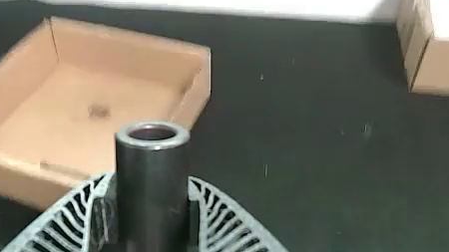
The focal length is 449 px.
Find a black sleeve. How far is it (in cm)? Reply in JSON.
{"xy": [151, 158], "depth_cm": 11.2}
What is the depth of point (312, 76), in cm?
40.0
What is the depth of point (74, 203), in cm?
11.4
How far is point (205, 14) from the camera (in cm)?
49.4
